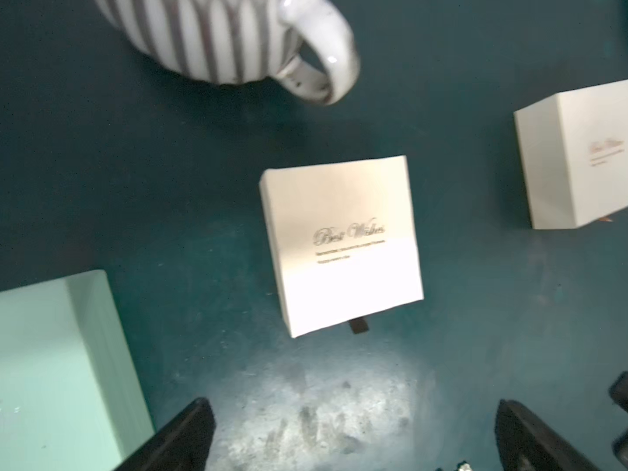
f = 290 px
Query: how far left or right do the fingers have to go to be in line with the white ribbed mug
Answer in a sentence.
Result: The side offset from the fingertips to the white ribbed mug works out to 5.0 centimetres to the left.
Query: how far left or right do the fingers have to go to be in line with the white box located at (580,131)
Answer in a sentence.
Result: The side offset from the fingertips to the white box located at (580,131) works out to 15.8 centimetres to the right.
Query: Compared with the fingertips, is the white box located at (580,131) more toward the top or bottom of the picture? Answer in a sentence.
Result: The white box located at (580,131) is nearer the top of the picture than the fingertips.
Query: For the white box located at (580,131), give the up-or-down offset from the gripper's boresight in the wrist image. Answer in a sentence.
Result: In the gripper frame, the vertical correction needed to align with the white box located at (580,131) is 6.7 centimetres up.
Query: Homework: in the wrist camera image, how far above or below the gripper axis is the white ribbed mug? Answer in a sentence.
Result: In the end effector frame, the vertical misalignment between the approach axis and the white ribbed mug is 10.6 centimetres up.
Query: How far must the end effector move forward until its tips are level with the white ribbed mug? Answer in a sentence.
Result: The white ribbed mug lies ahead of the gripper tips, along the gripper axis, by 7.3 centimetres.
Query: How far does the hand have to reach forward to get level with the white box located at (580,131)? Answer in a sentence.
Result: The gripper's remaining advance to be level with the white box located at (580,131) is 16.1 centimetres.
